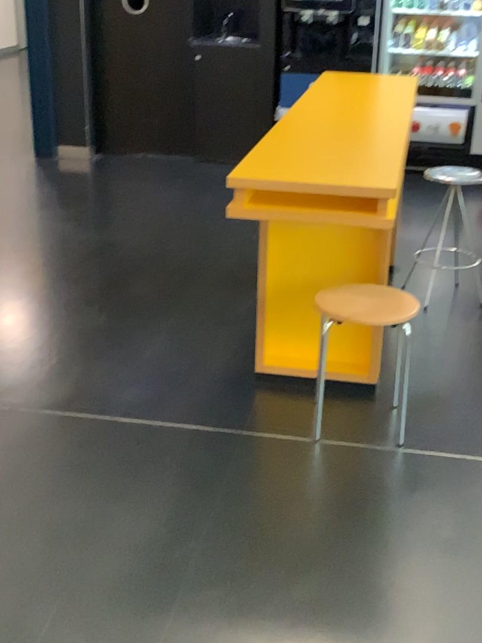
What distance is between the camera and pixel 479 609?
7.78 feet

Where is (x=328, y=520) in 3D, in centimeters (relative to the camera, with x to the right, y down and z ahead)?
(25, 57, 273)

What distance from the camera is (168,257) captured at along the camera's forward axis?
4.84 meters

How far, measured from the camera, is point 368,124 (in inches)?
138

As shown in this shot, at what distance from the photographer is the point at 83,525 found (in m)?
2.69

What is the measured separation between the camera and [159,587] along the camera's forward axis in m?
2.44

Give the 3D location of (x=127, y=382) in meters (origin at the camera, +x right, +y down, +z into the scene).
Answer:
(-0.42, 0.23, 3.55)

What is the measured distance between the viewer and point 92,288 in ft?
14.5

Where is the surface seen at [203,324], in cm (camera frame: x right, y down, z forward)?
(-16, 1, 407)

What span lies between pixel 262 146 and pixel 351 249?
480 millimetres

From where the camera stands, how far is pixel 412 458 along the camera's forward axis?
3075 mm

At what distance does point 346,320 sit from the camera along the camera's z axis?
10.7ft

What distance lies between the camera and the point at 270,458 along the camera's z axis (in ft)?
10.0
